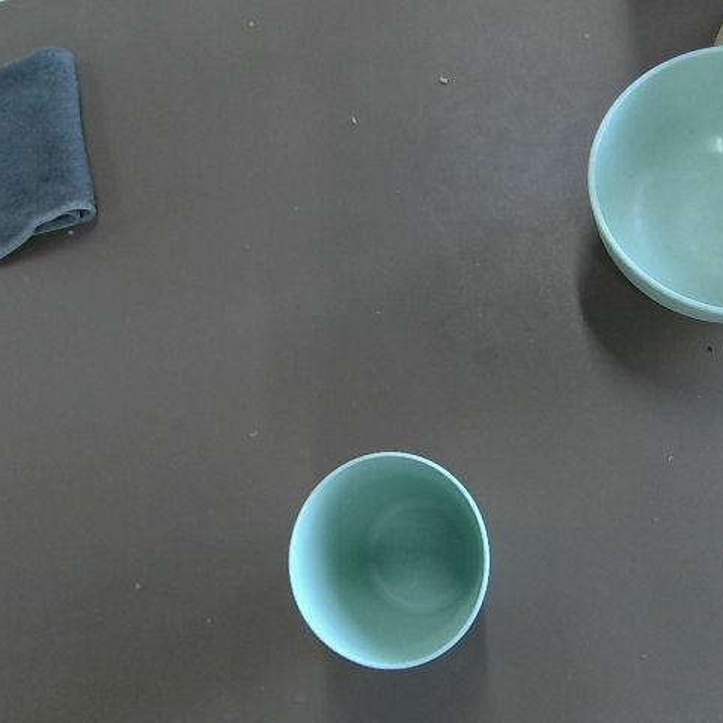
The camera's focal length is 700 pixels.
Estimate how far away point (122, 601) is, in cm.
35.1
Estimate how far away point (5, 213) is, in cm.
40.9
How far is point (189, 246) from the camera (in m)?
0.398
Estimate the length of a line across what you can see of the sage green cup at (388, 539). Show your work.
Real size ≈ 7.8 cm
Endpoints: (388, 452), (388, 669)
Size in the image = 669 - 452 = 217 px
